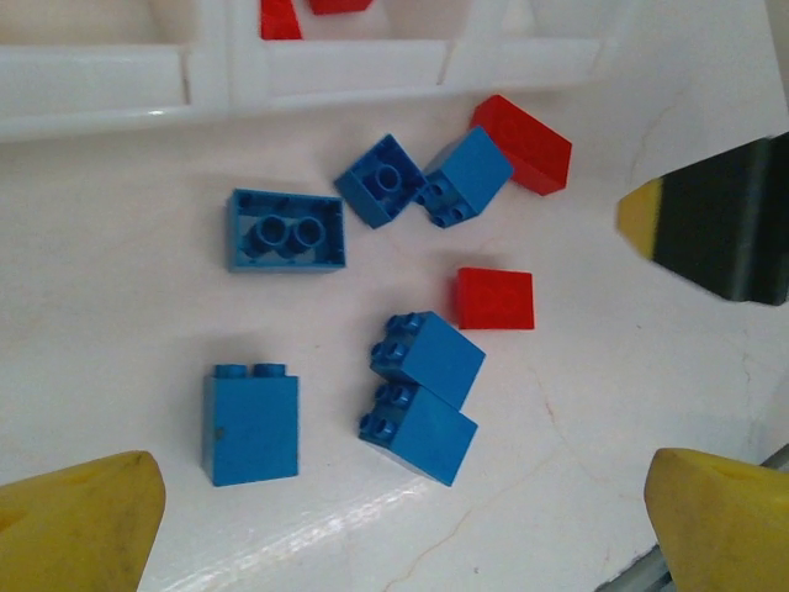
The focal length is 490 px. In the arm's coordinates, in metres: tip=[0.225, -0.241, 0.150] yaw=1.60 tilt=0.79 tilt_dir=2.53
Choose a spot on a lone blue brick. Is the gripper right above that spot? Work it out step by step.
Lone blue brick: pixel (250, 423)
Spot straight below the gripper: (260, 427)
Gap right in the image: about -0.004 m
Gap up in the image: about 0.001 m
Image right, in the arm's axes = (cos(yaw), sin(yaw)) = (cos(1.60), sin(1.60)) = (-0.029, 1.000)
Image up, in the arm's axes = (-sin(yaw), cos(yaw)) = (-1.000, -0.029)
Move = gap right * image right + gap up * image up = -0.004 * (-0.029, 1.000) + 0.001 * (-1.000, -0.029) = (-0.001, -0.004) m
Target = tip + move = (0.225, -0.241) + (-0.001, -0.004) = (0.224, -0.245) m
Distance to move = sqrt((-0.001)^2 + (-0.004)^2) = 0.004 m
Lined up (within 0.02 m)? 0.004 < 0.02, so yes
